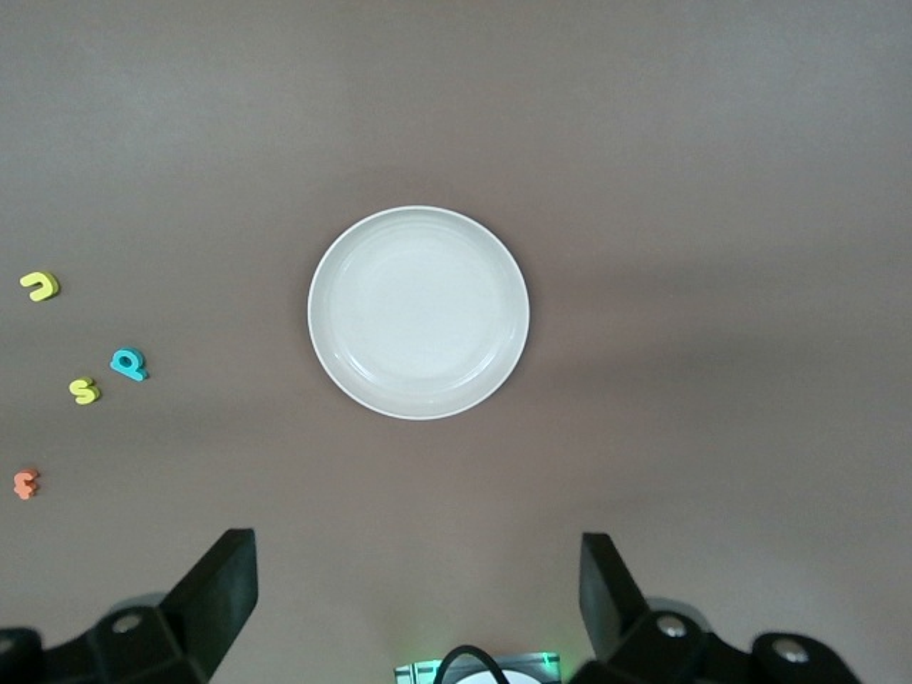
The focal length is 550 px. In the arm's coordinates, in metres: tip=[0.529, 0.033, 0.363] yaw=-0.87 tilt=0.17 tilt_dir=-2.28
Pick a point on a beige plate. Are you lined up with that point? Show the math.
Beige plate: at (418, 312)
Where the gripper would land: (432, 301)
Gap right in the picture ≈ -0.014 m
Gap up in the picture ≈ -0.012 m
Picture right, in the arm's axes = (cos(yaw), sin(yaw)) = (cos(-0.87), sin(-0.87)) = (0.645, -0.764)
Picture up, in the arm's axes = (-sin(yaw), cos(yaw)) = (0.764, 0.645)
Move = gap right * picture right + gap up * picture up = -0.014 * (0.645, -0.764) + (-0.012) * (0.764, 0.645) = (-0.018, 0.003) m
Target = tip + move = (0.529, 0.033) + (-0.018, 0.003) = (0.511, 0.036) m
Distance to move = sqrt((-0.018)^2 + 0.003^2) = 0.018 m
Lined up (within 0.02 m)? 0.018 < 0.02, so yes
